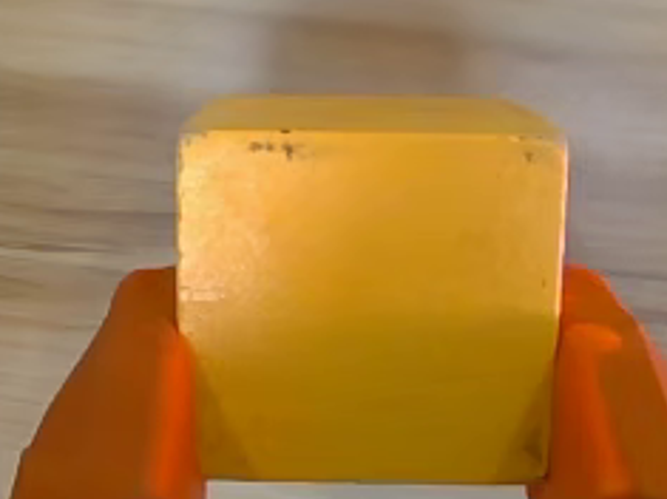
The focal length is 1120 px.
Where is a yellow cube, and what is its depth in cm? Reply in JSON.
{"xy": [367, 239], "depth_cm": 11.7}
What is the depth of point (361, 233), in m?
0.117
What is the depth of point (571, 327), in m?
0.122
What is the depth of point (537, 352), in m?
0.120
